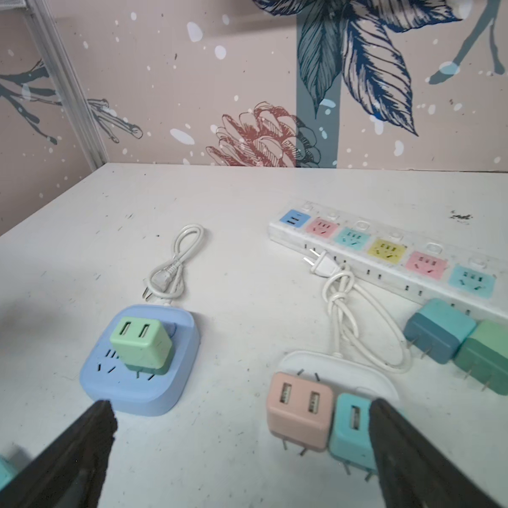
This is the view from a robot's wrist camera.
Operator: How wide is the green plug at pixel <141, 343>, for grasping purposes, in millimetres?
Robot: 52 millimetres
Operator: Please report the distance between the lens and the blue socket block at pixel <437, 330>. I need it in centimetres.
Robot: 25.8 centimetres
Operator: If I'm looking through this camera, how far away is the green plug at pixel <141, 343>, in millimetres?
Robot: 230 millimetres
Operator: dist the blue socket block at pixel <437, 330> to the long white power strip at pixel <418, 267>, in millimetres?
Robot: 76 millimetres
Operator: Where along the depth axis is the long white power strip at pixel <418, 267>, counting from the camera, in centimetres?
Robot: 31.3 centimetres
